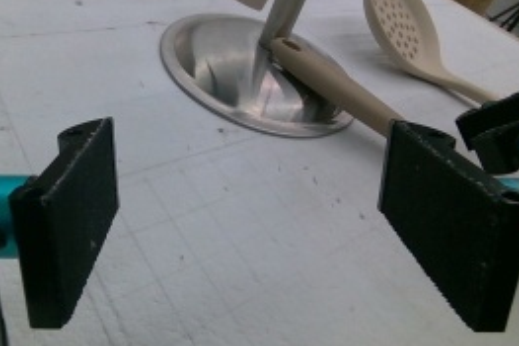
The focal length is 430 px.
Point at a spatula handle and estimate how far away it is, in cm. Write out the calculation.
Pixel: (324, 76)
Opposite edges: (323, 97), (342, 72)
Apparent size = √((342 − 323)² + (97 − 72)²) = 31 px
True size ≈ 2.0 cm
Distance from the camera = focal length × true size ÷ apparent size = 430 × 2.0 ÷ 31 = 27.7 cm
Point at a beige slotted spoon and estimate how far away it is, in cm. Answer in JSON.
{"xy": [399, 18], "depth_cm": 39.1}
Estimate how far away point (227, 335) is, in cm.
16.1
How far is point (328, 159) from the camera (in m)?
0.26
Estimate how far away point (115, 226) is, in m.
0.18
